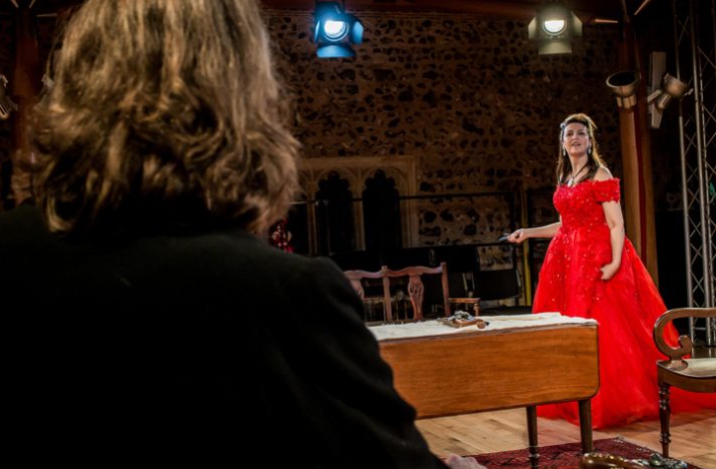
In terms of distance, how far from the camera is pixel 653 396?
15.8 ft

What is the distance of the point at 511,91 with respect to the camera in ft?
35.0

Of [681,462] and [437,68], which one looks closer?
[681,462]

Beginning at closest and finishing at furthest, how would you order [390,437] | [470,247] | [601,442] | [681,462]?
[390,437] → [681,462] → [601,442] → [470,247]

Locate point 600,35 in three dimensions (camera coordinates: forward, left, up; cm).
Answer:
(1106, -326, 267)

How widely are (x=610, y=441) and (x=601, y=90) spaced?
7.63 m

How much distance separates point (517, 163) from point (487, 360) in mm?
7771

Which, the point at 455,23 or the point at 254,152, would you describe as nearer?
the point at 254,152

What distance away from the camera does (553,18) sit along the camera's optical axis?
746 cm

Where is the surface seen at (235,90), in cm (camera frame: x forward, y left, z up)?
(86, 13, 15)

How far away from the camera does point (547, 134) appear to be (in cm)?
1077

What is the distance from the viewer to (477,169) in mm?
10531

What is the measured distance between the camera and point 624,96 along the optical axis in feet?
24.2

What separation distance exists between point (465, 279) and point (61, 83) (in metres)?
8.92

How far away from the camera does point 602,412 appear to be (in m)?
4.56

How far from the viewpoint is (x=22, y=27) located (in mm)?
7362

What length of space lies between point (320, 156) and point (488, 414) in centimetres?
540

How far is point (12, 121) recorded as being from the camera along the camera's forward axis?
753 cm

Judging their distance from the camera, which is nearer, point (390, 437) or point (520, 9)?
point (390, 437)

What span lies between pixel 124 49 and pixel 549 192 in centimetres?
1016

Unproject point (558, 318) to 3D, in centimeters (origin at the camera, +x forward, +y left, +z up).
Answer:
(340, -84, -35)

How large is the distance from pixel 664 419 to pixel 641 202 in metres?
4.77

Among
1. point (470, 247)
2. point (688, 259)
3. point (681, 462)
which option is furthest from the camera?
point (470, 247)
